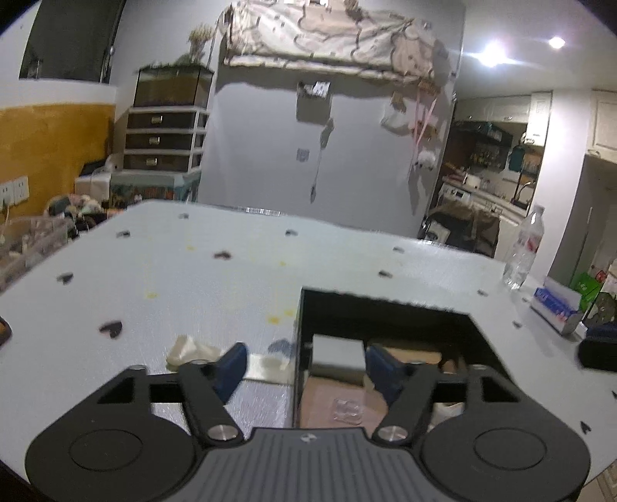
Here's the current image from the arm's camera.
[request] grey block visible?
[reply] Yep
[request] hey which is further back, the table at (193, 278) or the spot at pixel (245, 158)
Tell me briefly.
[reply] I'd go with the spot at pixel (245, 158).
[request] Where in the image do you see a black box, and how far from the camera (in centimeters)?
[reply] (487, 340), 25.3 centimeters
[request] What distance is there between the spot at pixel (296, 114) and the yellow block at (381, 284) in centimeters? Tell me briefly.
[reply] No yellow block in view, so I can't say.
